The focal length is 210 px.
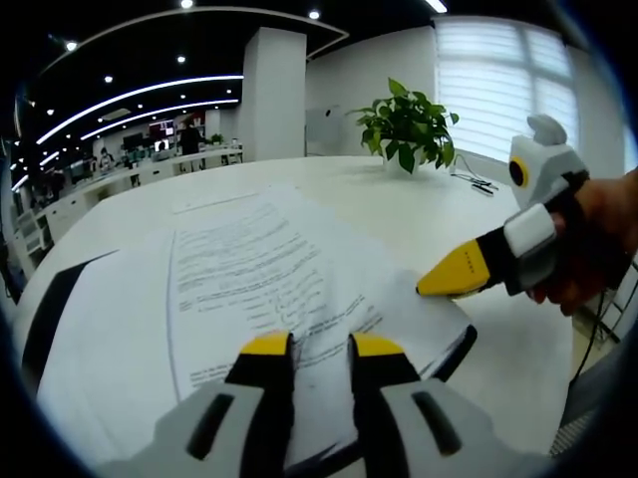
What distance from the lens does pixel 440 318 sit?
0.126 m

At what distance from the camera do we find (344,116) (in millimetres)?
2744

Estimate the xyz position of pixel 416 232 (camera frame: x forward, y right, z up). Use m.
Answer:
(0.276, 0.134, 0.009)

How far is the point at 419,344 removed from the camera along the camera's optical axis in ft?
0.359

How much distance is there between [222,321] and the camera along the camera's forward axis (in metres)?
0.124

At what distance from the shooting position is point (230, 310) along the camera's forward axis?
13.4 cm

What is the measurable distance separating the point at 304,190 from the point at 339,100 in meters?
3.137

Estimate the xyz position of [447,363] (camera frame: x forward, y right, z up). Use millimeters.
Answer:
(102, 83, -83)

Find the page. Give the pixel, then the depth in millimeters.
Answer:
[250, 270], 178 millimeters

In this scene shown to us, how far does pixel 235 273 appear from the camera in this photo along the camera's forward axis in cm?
17.2

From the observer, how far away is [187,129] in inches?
123.86

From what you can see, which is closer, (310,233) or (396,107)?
(310,233)

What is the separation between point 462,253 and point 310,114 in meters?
3.728

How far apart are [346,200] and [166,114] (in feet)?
23.828

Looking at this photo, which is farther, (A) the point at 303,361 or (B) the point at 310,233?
(B) the point at 310,233

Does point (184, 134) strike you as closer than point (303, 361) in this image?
No

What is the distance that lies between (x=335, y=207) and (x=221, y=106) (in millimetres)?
7137

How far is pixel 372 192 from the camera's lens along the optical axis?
452 mm
